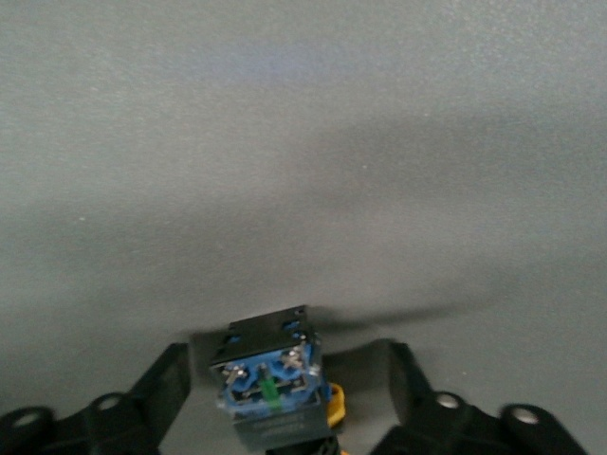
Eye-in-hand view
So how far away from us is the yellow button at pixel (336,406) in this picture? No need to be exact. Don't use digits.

one hundred thirty-nine millimetres

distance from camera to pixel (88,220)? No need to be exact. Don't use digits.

one hundred forty millimetres

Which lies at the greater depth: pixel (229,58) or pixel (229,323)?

pixel (229,323)

